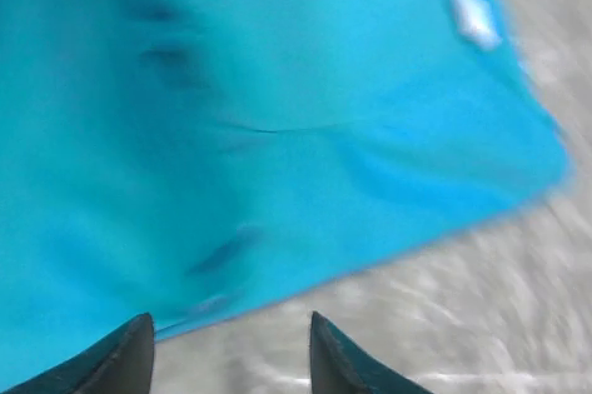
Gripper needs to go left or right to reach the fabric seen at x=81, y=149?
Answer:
left
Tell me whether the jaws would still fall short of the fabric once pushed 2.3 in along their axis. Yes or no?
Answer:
yes
